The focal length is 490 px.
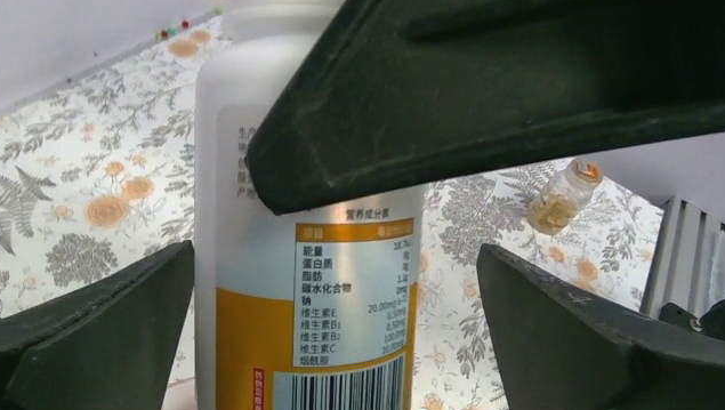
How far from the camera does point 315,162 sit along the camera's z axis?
0.252ft

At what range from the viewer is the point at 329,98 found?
76 millimetres

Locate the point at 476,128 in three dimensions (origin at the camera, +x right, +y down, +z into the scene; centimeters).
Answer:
(1.8, -1.2, 7.8)

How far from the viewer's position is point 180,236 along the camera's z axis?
1.611ft

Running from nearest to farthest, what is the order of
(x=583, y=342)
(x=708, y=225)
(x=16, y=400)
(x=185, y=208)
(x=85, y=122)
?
(x=16, y=400), (x=583, y=342), (x=185, y=208), (x=85, y=122), (x=708, y=225)

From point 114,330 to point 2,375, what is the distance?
0.104 ft

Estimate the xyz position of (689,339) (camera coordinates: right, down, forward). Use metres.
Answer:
(0.053, 0.022, 0.082)

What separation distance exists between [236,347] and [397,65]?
58mm

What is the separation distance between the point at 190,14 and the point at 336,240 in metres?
0.758

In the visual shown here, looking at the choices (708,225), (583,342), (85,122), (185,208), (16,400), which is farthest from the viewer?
(708,225)

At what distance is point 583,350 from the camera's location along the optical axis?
8.8 cm

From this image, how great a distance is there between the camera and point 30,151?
508mm

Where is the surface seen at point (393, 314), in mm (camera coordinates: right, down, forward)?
(6, 21, 94)

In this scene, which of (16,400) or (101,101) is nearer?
(16,400)

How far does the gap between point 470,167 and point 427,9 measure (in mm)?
25

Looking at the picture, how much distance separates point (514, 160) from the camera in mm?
75

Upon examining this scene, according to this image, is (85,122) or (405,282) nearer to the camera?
(405,282)

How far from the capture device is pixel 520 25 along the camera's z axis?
0.076 m

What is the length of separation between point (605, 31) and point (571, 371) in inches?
2.34

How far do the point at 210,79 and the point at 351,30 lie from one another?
30 mm

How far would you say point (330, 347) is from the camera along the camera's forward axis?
0.289 feet

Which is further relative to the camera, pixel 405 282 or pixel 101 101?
pixel 101 101

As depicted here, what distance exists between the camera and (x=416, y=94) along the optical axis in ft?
0.253
